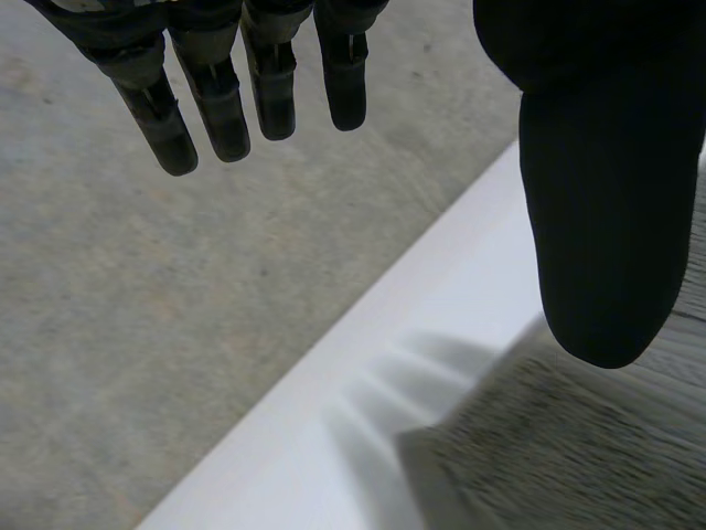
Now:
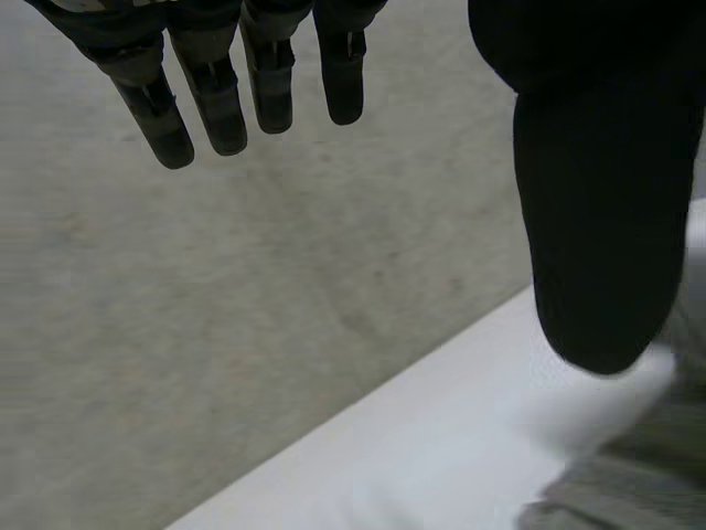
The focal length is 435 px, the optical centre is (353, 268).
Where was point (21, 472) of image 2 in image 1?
[62, 384]
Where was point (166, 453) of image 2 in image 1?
[222, 332]
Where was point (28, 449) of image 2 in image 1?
[61, 359]
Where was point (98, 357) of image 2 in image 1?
[107, 236]
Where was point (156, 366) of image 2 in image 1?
[179, 233]
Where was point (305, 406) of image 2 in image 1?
[369, 248]
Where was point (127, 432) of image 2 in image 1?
[170, 317]
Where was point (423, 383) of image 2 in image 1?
[507, 177]
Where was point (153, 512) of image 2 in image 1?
[229, 400]
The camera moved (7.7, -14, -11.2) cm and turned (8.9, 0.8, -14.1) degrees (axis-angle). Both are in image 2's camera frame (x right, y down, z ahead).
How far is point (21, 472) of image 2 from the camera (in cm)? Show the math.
Match in image 1: (62, 384)
Lens distortion: small
Corrected for the turn = (62, 384) rotated by (-8.9, -0.8, 14.1) degrees = (11, 380)
Parallax in y = 380 - 472 = -92 px
Pixels from centre = 380 - 268 = 112 px
Depth = (focal length · move down - pixels from centre · move ahead) / parallax = (435 · (-14) - 112 · (-11.2)) / (-92) = (-6090 - (-1254.4)) / (-92) = -4835.6 / (-92) = 52.6 cm
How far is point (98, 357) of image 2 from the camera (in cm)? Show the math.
Match in image 1: (107, 236)
Lens distortion: small
Corrected for the turn = (107, 236) rotated by (-8.9, -0.8, 14.1) degrees = (108, 243)
Parallax in y = 243 - 357 = -114 px
Pixels from centre = 243 - 268 = -25 px
Depth = (focal length · move down - pixels from centre · move ahead) / parallax = (435 · (-14) - (-25) · (-11.2)) / (-114) = (-6090 - 280) / (-114) = -6370 / (-114) = 55.9 cm
